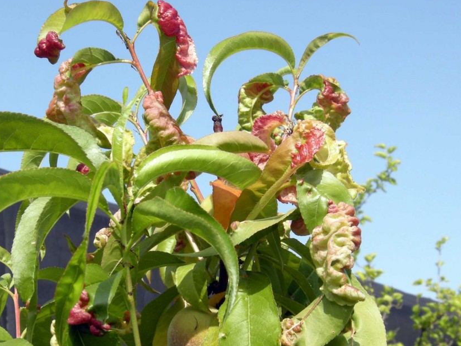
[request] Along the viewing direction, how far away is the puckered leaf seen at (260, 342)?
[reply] 712 millimeters
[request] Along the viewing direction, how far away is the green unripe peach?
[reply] 760 millimeters
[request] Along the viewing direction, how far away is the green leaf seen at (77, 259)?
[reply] 642 millimeters
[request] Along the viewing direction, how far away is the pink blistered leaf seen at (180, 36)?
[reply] 808 millimeters
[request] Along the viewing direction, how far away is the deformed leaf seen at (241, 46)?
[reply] 863 millimeters
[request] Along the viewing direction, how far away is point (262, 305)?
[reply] 726 millimeters
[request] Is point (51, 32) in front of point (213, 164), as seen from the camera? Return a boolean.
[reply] false
